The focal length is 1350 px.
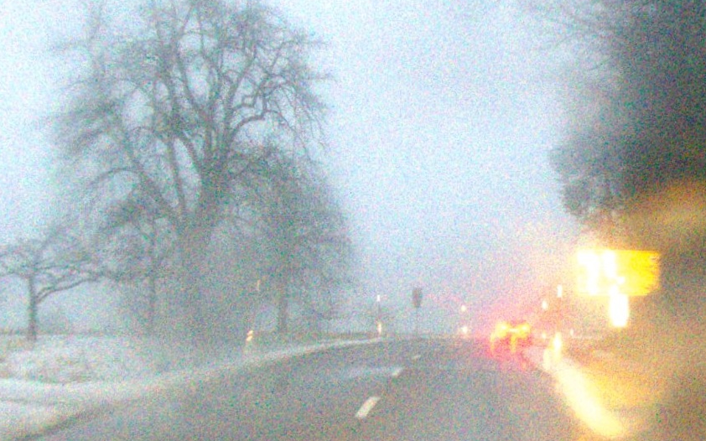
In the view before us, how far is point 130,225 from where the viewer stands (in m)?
47.0

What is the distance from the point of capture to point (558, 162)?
54315mm

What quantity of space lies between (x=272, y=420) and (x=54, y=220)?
18844mm

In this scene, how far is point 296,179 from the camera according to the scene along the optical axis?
57.1m

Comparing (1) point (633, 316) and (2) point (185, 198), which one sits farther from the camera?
(1) point (633, 316)

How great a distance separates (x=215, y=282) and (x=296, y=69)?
11.9 m

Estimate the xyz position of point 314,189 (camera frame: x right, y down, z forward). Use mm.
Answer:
(-1543, -1188, 56776)

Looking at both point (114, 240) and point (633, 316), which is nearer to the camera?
point (114, 240)

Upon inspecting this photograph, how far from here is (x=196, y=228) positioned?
181ft

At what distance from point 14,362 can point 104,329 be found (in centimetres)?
1185

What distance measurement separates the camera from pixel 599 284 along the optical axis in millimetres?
53994

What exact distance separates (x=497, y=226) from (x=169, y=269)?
1390cm

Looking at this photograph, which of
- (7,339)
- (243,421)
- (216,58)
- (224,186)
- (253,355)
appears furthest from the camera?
(216,58)

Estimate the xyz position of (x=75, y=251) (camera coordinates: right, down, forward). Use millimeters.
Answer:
(-7366, 809, 37320)

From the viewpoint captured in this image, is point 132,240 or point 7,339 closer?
point 7,339

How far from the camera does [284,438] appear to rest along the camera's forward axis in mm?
15509

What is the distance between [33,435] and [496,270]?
39.3m

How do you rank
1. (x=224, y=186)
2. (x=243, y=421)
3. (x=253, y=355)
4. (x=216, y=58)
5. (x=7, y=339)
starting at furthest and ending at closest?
1. (x=216, y=58)
2. (x=224, y=186)
3. (x=253, y=355)
4. (x=7, y=339)
5. (x=243, y=421)

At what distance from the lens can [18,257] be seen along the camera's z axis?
37.5 m

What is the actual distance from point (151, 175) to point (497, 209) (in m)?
13.6

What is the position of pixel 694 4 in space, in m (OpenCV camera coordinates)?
(6.51, -3.94, 25.57)

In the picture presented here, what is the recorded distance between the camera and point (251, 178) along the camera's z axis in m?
52.5

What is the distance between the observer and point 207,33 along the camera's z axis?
5420 centimetres
